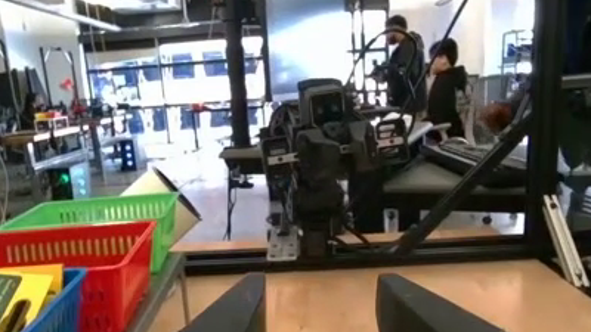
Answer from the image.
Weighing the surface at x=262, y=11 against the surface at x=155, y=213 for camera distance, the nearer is the surface at x=155, y=213.
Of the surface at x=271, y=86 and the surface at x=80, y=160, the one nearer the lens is the surface at x=271, y=86.
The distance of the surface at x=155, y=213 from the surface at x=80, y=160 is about 461.0 centimetres.
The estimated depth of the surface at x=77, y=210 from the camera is 49.5 centimetres.
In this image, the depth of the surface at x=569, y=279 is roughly 68.8 centimetres.
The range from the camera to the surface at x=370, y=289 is 70.0 centimetres.
